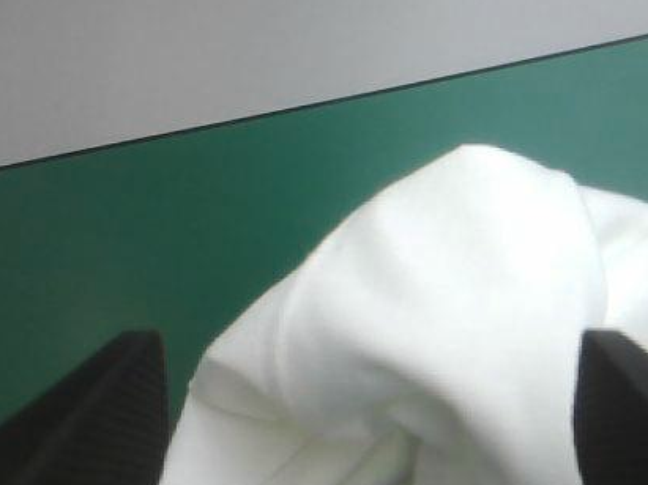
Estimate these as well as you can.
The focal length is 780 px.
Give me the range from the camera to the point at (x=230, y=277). 28.8cm
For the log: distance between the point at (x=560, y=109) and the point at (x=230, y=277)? 14.1cm
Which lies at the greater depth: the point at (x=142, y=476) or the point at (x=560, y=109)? the point at (x=560, y=109)
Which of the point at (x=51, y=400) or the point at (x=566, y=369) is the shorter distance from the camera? the point at (x=51, y=400)
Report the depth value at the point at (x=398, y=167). 29.7cm
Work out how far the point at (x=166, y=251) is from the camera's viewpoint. 29.8cm
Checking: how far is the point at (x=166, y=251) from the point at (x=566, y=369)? 16.7cm
